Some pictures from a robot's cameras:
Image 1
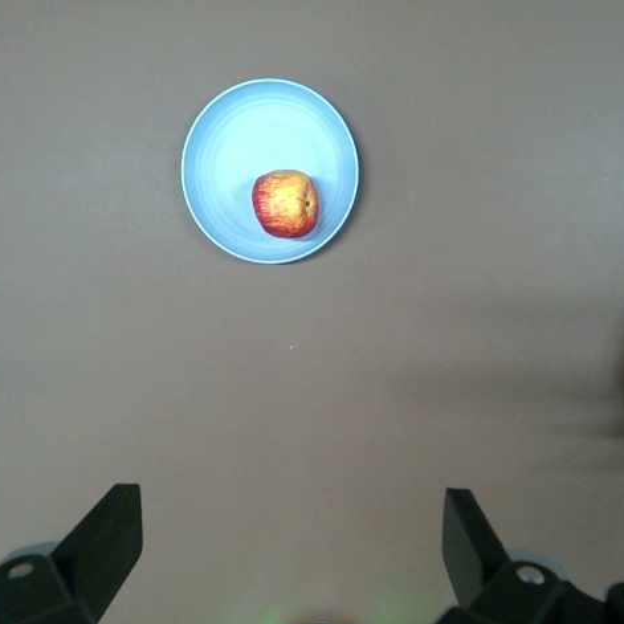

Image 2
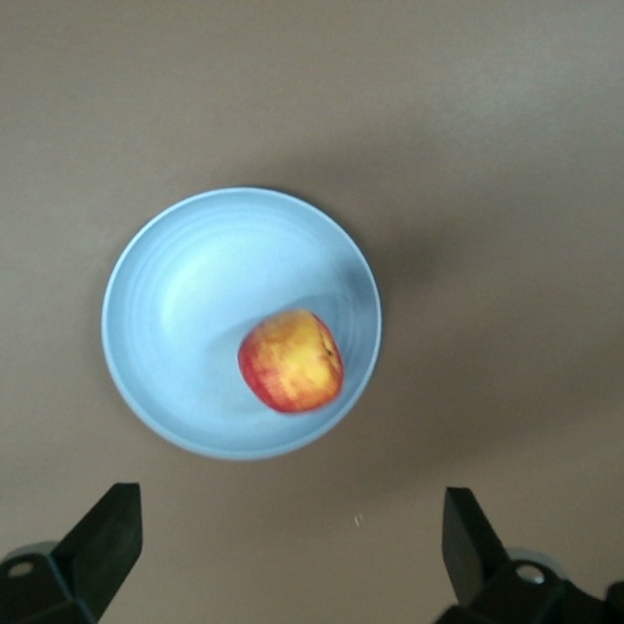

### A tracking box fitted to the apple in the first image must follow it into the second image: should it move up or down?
down

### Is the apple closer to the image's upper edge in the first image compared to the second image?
yes

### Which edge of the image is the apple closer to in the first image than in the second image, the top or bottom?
top

